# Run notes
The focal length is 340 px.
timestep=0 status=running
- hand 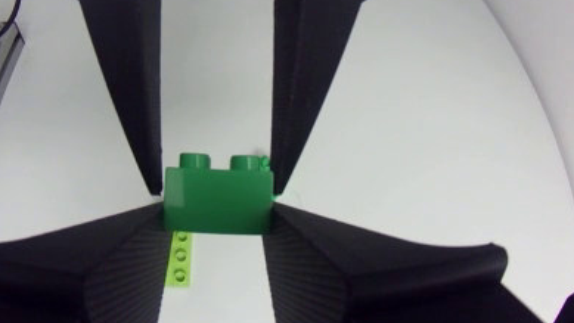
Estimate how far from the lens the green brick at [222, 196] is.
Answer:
The photo places the green brick at [222, 196] at a depth of 9.5 centimeters.
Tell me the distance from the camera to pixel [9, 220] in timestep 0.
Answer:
Pixel [9, 220] in timestep 0 sits 21.9 centimeters from the camera.
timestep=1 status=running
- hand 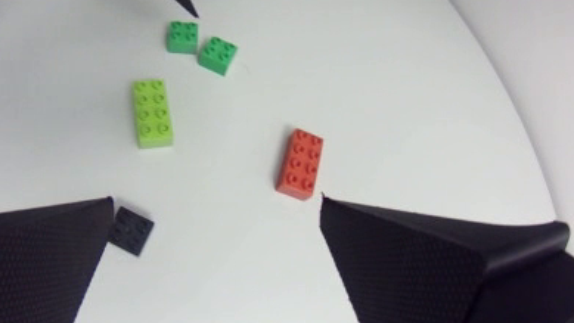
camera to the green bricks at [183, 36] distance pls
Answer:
The distance from the camera to the green bricks at [183, 36] is 32.9 centimeters.
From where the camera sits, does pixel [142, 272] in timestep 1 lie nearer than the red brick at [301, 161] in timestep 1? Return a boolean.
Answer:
true
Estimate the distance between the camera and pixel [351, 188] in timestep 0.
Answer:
Pixel [351, 188] in timestep 0 appears at a camera distance of 33.2 centimeters.
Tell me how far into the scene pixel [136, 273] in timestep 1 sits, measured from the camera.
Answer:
Relative to the camera, pixel [136, 273] in timestep 1 sits at a depth of 24.5 centimeters.
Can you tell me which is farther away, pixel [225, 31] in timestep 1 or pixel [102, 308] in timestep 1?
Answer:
Seen from the camera, of pixel [225, 31] in timestep 1 and pixel [102, 308] in timestep 1 the further one is pixel [225, 31] in timestep 1.
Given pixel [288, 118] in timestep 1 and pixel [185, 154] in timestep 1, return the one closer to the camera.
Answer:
When pixel [288, 118] in timestep 1 and pixel [185, 154] in timestep 1 are compared by distance to the camera, the closer is pixel [185, 154] in timestep 1.
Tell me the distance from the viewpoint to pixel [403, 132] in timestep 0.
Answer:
The camera sees pixel [403, 132] in timestep 0 at a depth of 38.3 centimeters.
